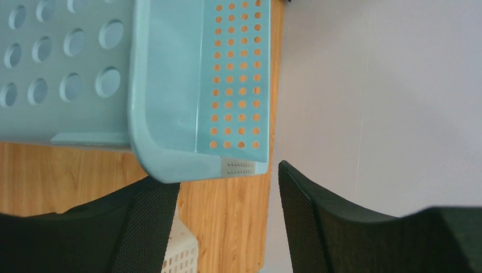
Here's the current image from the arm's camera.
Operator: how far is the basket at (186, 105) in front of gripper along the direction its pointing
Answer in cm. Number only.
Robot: 10.7
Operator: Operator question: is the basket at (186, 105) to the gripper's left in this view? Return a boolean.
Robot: True
